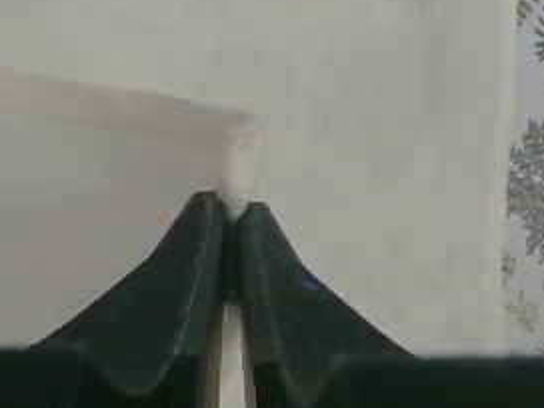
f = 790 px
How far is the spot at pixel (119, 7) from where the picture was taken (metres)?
0.240 metres
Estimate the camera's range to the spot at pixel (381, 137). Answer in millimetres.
290 millimetres
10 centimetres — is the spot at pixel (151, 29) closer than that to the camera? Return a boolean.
false
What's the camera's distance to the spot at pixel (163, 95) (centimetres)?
24.8 centimetres
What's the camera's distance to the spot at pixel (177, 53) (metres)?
0.250 metres
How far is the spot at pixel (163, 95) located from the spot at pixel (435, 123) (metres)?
0.110 metres
